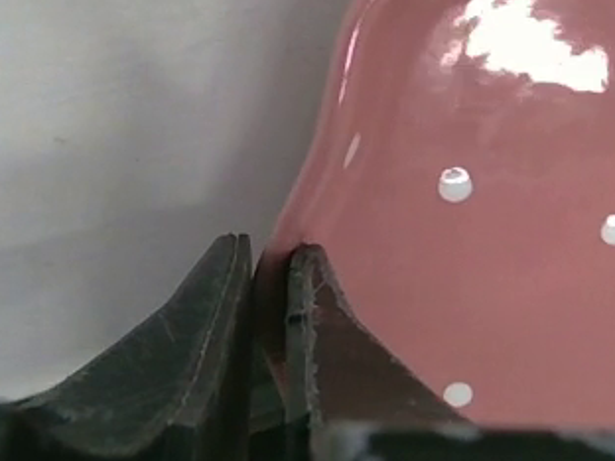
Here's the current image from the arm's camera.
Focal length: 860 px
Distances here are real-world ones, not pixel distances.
<question>Give me the direct distance from point (32, 349) to point (610, 237). Round it.</question>
<answer>about 11 centimetres</answer>
<question>What is the distance between the camera and point (22, 188)? Round it.</question>
<answer>about 15 centimetres</answer>
<question>depth of point (602, 276)
Round it.</question>
<answer>about 17 centimetres</answer>
<question>Guess how far point (436, 162) is from the lens. Round it.</question>
<answer>about 15 centimetres</answer>
<question>Along the viewing direction, how far away is point (610, 237)? Round it.</question>
<answer>about 16 centimetres</answer>
